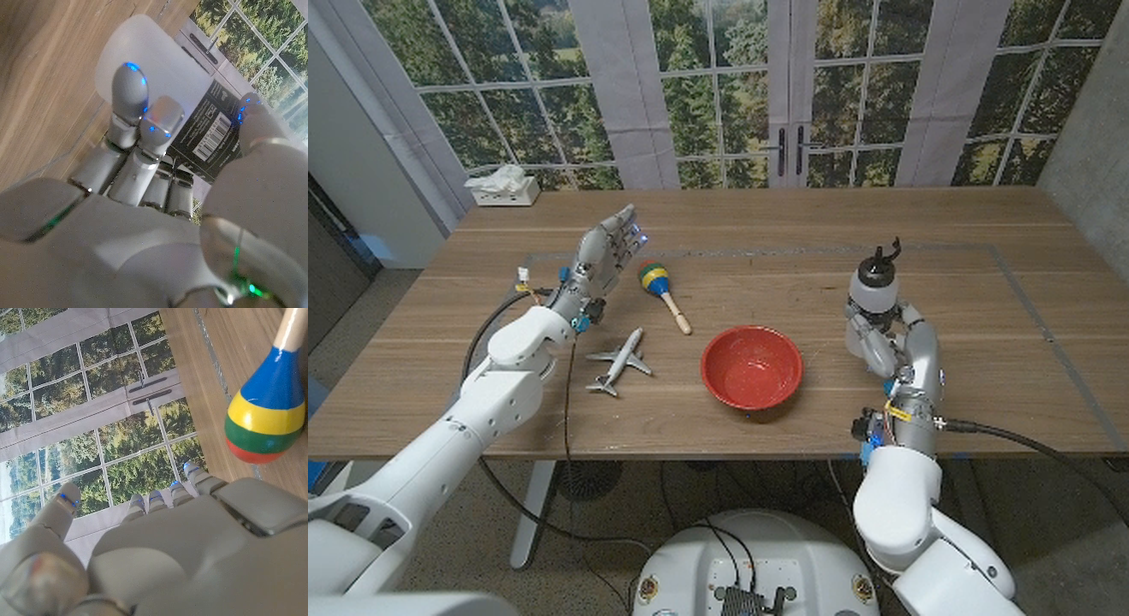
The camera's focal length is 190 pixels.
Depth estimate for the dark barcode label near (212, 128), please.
approx. 11.7 centimetres
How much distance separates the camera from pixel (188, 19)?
approx. 63.2 centimetres
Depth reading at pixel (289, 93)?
approx. 61.8 centimetres
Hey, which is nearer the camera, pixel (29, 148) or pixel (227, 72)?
pixel (29, 148)
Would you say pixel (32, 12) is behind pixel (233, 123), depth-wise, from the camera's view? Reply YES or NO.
YES
